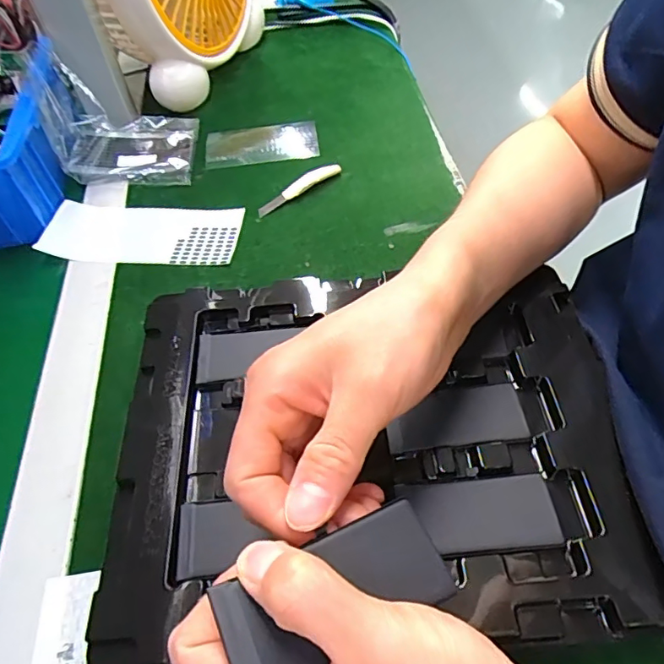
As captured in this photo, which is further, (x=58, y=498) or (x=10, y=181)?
(x=10, y=181)

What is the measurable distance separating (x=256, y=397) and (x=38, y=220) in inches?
13.27

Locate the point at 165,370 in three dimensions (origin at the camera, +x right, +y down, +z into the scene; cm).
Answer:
(-10.2, 2.3, 31.5)

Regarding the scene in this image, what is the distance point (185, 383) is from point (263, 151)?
0.271 meters

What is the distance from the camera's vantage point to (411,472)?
0.271 meters

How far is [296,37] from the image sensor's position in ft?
2.060

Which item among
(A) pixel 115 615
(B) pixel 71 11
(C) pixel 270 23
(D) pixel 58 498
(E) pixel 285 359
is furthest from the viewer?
(C) pixel 270 23

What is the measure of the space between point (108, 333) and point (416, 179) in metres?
0.288

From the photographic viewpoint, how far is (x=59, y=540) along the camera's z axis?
11.43 inches

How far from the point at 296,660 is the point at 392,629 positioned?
33 mm

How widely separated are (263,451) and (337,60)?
538 mm

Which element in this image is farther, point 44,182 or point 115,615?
point 44,182

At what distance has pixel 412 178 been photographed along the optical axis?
1.516 ft

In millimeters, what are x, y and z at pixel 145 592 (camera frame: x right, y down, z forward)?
(-87, 121, 240)

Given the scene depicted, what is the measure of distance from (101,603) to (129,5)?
479mm

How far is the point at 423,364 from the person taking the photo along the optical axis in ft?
0.670

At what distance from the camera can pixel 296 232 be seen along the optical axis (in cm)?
42.9

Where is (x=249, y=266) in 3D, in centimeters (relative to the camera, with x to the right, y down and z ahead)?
(-6.5, -5.2, 40.7)

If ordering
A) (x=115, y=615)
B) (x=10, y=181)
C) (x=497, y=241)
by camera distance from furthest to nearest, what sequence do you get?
(x=10, y=181) → (x=497, y=241) → (x=115, y=615)

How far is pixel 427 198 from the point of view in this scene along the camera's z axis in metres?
0.442

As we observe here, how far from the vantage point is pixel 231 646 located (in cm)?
15.8

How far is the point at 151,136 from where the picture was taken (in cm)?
50.2
